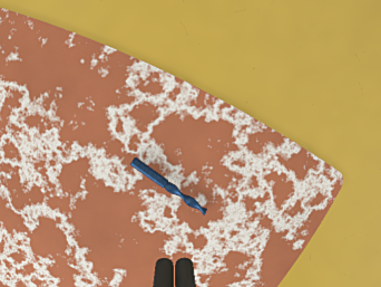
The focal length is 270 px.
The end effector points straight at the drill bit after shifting 0 inches to the left and 1 inch up.
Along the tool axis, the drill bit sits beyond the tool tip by 3 inches.
